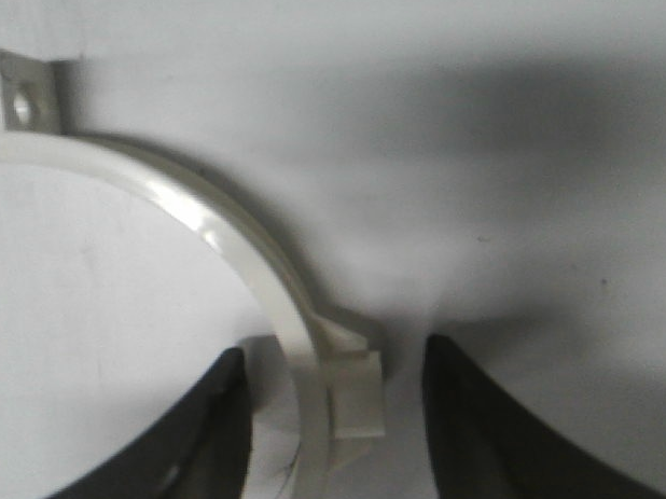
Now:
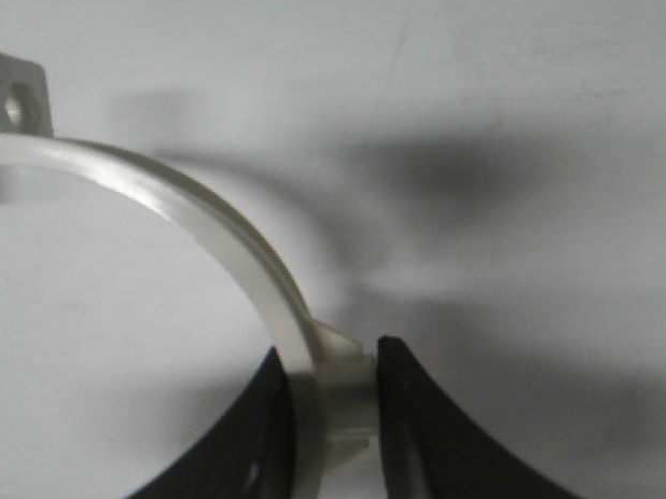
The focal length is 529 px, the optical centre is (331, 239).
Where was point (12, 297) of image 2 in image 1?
out of view
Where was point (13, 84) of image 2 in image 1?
moved
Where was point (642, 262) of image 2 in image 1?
out of view
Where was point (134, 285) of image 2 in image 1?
out of view
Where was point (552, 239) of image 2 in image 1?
out of view
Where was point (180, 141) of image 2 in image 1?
out of view
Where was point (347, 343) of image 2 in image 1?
moved
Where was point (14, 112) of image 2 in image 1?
moved
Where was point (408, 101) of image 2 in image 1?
out of view
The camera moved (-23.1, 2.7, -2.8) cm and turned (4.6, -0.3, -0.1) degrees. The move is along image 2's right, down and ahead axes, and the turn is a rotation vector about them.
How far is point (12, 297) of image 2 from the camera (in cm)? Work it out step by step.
Match in image 1: out of view, so can't triangulate
Depth ≈ 15.7 cm
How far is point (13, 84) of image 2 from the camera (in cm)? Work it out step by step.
Match in image 1: it moved, so can't triangulate
Depth ≈ 10.3 cm
